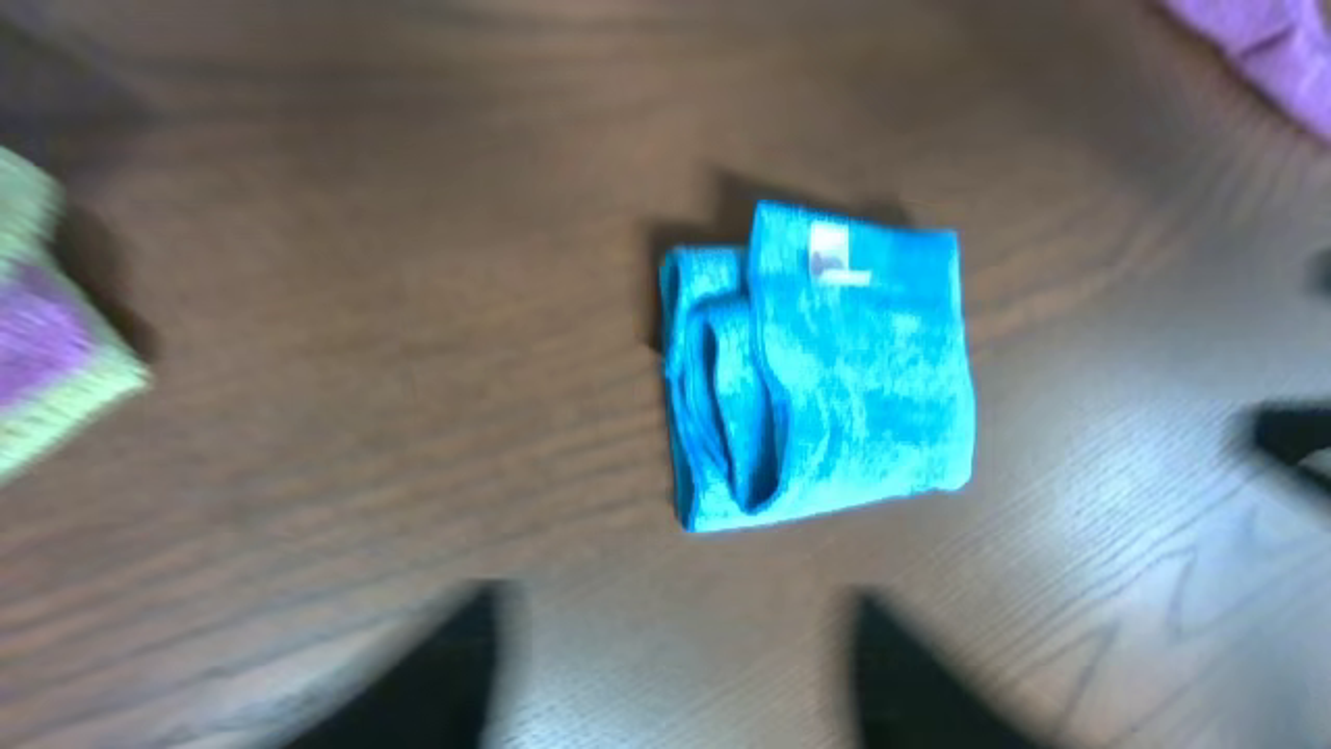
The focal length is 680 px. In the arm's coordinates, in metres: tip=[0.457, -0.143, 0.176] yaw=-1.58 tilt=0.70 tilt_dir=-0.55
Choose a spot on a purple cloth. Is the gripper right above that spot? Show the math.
Purple cloth: at (44, 329)
Where the gripper would land: (481, 515)
Gap right in the image ≈ -0.126 m
Gap up in the image ≈ 0.056 m
Image right, in the arm's axes = (cos(yaw), sin(yaw)) = (cos(-1.58), sin(-1.58)) = (-0.009, -1.000)
Image up, in the arm's axes = (-sin(yaw), cos(yaw)) = (1.000, -0.009)
Move = gap right · image right + gap up · image up = -0.126 · (-0.009, -1.000) + 0.056 · (1.000, -0.009) = (0.057, 0.125) m
Target = tip + move = (0.457, -0.143) + (0.057, 0.125) = (0.514, -0.018) m
Length of the move = √(0.057² + 0.125²) = 0.137 m
Lined up (within 0.02 m)? 0.137 ≥ 0.02, so no
